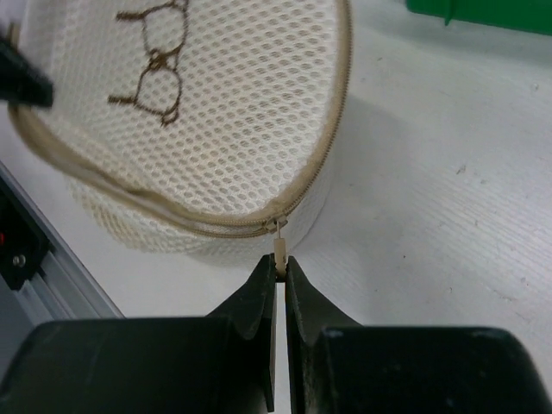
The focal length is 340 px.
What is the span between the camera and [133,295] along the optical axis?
1.048 feet

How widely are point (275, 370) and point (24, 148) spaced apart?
0.47 metres

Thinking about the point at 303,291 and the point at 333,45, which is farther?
the point at 333,45

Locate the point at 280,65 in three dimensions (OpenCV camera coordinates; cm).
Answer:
(-0.1, -5.9, 13.5)

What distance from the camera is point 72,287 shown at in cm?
35.0

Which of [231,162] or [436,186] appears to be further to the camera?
[436,186]

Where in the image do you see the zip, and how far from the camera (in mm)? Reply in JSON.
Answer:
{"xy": [181, 220], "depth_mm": 144}

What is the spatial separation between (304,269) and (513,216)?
141 mm

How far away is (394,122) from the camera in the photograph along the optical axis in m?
0.24

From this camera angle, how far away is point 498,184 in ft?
0.69

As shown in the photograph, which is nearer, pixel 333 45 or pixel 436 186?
pixel 333 45

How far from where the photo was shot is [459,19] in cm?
22.8

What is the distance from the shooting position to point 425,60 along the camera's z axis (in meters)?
0.24

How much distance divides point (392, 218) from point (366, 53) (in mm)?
127

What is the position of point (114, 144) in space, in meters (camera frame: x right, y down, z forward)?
(-0.079, -0.032, 0.158)

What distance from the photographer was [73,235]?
362mm

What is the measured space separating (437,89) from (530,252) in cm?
12.1

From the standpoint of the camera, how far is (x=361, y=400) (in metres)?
0.03

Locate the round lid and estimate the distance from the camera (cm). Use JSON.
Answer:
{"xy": [216, 112], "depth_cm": 14.2}
